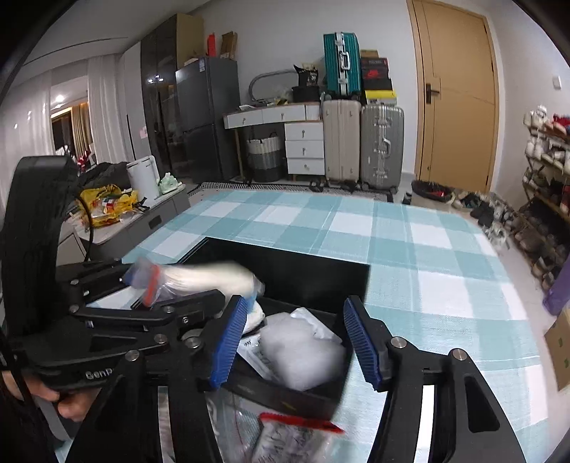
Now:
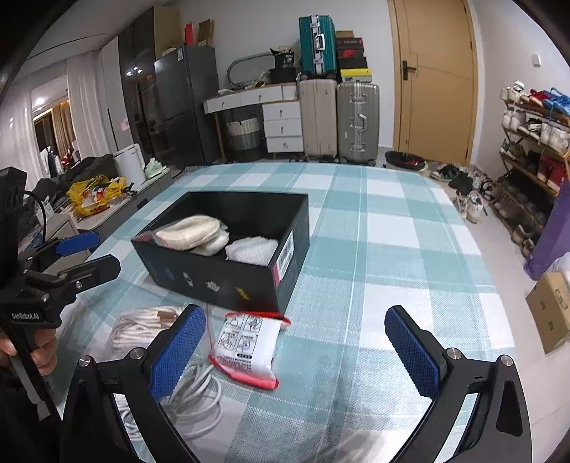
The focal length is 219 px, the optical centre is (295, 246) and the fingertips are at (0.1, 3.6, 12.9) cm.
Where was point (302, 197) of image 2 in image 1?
[365, 269]
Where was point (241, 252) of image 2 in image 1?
[290, 357]
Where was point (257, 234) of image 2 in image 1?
[299, 303]
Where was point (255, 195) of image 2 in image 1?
[303, 257]
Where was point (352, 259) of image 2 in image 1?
[408, 337]
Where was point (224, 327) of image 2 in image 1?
[262, 439]
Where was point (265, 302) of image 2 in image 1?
[315, 413]
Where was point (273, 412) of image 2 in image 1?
out of view
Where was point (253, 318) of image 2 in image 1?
[300, 432]
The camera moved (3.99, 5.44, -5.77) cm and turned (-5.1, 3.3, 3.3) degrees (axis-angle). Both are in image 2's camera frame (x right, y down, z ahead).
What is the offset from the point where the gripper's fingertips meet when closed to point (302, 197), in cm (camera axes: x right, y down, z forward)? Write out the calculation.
Same point in image 1: (365, 269)
Lens distortion: small
Without the rotation = (365, 269) rotated by (5.1, -3.3, -3.3) degrees = (352, 246)
Shift in x = 352 − 302 = 50 px
Pixels from centre = 352 − 295 = 57 px
Depth = (focal length × move right − pixels from centre × move ahead) ÷ shift = (219 × 3.99 − 57 × (-5.77)) ÷ 50 = (873.81 − (-328.89)) ÷ 50 = 1202.7 ÷ 50 = 24.1 cm
Right of the camera = (x − centre x) × depth ÷ focal length = (302 − 295) × 24.1 ÷ 219 = 0.8 cm
Down from the camera = (y − centre y) × depth ÷ focal length = (197 − 246) × 24.1 ÷ 219 = -5.4 cm
Offset = (right, down, depth) − fingertips = (0.8, -5.4, 24.1) − (0.1, 3.6, 12.9) = (0.7, -9.0, 11.2) cm
Is that point where the fingertips would close? no
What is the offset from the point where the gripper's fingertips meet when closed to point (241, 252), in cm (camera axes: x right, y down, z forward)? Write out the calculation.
Same point in image 1: (290, 357)
Lens distortion: too large to triangulate
Depth by eye ≈ 18.1 cm
Right of the camera = (x − centre x) × depth ÷ focal length = (241 − 295) × 18.1 ÷ 219 = -4.5 cm
Down from the camera = (y − centre y) × depth ÷ focal length = (252 − 246) × 18.1 ÷ 219 = 0.5 cm
Offset = (right, down, depth) − fingertips = (-4.5, 0.5, 18.1) − (0.1, 3.6, 12.9) = (-4.6, -3.1, 5.2) cm
Is that point where the fingertips would close? no
